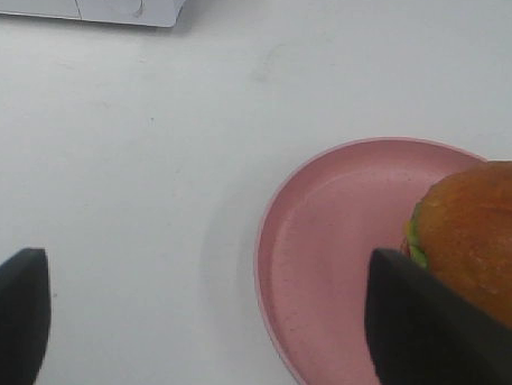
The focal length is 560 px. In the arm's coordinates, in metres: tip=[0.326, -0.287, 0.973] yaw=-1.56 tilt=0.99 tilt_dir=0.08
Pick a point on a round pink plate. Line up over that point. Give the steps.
Round pink plate: at (334, 253)
Where the gripper would land: below the picture
Offset right in the picture: about 0.067 m
Offset up in the picture: about 0.115 m
Picture right, in the arm's axes = (cos(yaw), sin(yaw)) = (cos(-1.56), sin(-1.56)) = (0.011, -1.000)
Picture up, in the arm's axes = (-sin(yaw), cos(yaw)) = (1.000, 0.011)
Move = offset right * picture right + offset up * picture up = 0.067 * (0.011, -1.000) + 0.115 * (1.000, 0.011) = (0.116, -0.066) m
Goal = tip + move = (0.326, -0.287) + (0.116, -0.066) = (0.442, -0.353) m
Length of the move = sqrt(0.116^2 + (-0.066)^2) = 0.133 m
Lined up before moving (within 0.02 m)? 0.133 >= 0.02, so no
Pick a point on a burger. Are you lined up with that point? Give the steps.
Burger: at (501, 243)
Where the gripper would land: below the picture
Offset right in the picture: about 0.130 m
Offset up in the picture: about 0.072 m
Picture right, in the arm's axes = (cos(yaw), sin(yaw)) = (cos(-1.56), sin(-1.56)) = (0.011, -1.000)
Picture up, in the arm's axes = (-sin(yaw), cos(yaw)) = (1.000, 0.011)
Move = offset right * picture right + offset up * picture up = 0.130 * (0.011, -1.000) + 0.072 * (1.000, 0.011) = (0.073, -0.129) m
Goal = tip + move = (0.326, -0.287) + (0.073, -0.129) = (0.399, -0.416) m
Length of the move = sqrt(0.073^2 + (-0.129)^2) = 0.148 m
Lined up (within 0.02 m)? 0.148 >= 0.02, so no
